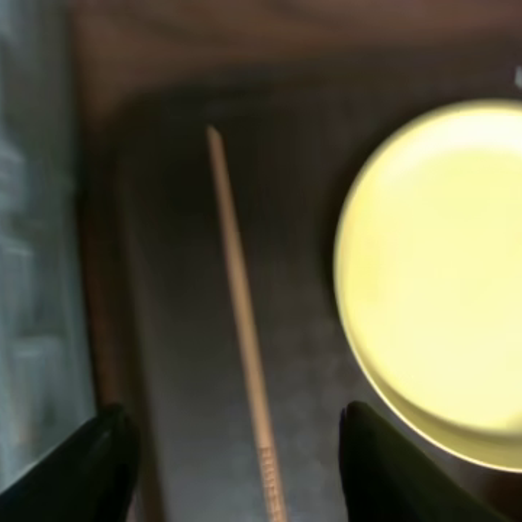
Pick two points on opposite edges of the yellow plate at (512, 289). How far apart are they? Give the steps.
Real size ≈ 18.9 cm
Edges: (511, 102), (511, 469)
Apparent size = 469 - 102 = 367 px
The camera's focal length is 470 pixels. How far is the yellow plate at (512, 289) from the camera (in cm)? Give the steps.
Depth = focal length · real size / apparent size = 470 · 18.9 / 367 = 24.2 cm
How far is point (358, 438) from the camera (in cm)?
8.1
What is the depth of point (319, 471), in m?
0.23
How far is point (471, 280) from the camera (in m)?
0.25
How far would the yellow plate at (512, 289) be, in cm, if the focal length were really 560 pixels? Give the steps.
Depth = focal length · real size / apparent size = 560 · 18.9 / 367 = 28.8 cm
